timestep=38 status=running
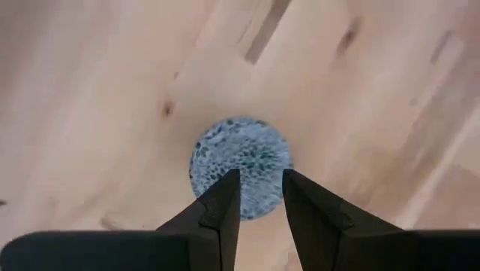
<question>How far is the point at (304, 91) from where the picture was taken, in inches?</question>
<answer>Roughly 7.2 in</answer>
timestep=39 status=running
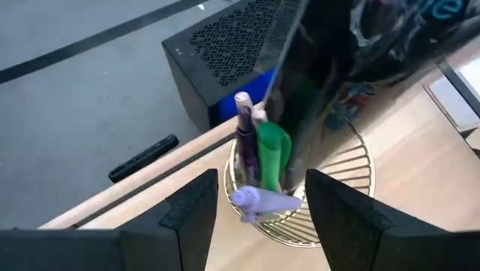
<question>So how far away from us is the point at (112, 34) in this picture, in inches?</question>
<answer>Roughly 51.0 in</answer>
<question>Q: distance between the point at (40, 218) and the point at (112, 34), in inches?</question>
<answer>Roughly 37.5 in</answer>
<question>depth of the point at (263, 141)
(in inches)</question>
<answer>Roughly 4.3 in</answer>
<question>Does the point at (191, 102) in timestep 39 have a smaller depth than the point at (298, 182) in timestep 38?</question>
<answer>No</answer>
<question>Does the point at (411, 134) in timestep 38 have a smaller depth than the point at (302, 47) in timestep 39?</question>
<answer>No</answer>
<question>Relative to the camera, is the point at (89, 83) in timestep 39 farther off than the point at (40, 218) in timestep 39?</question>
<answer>Yes</answer>
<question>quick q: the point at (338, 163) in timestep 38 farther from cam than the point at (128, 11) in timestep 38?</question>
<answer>Yes</answer>
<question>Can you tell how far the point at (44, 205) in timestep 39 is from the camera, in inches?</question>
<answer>Roughly 41.8 in</answer>
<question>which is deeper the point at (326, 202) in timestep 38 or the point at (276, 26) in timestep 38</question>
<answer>The point at (276, 26) in timestep 38</answer>
